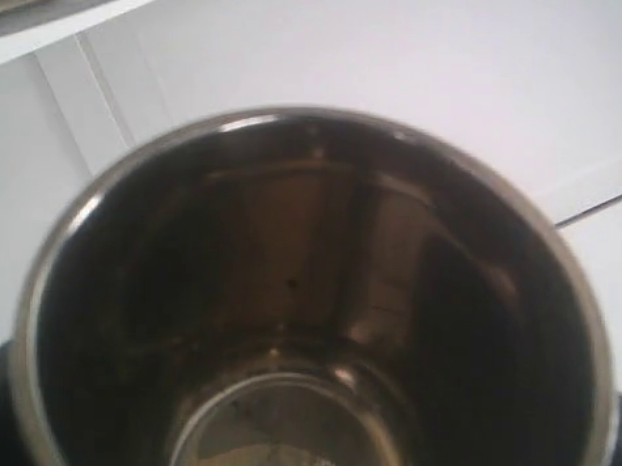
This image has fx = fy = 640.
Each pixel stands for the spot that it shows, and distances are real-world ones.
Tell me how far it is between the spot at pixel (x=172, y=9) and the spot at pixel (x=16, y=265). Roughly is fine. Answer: Around 38 cm, point to point.
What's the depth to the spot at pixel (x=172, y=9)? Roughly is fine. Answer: I'd estimate 83 cm.
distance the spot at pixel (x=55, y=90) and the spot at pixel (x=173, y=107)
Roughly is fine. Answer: My estimate is 15 cm.
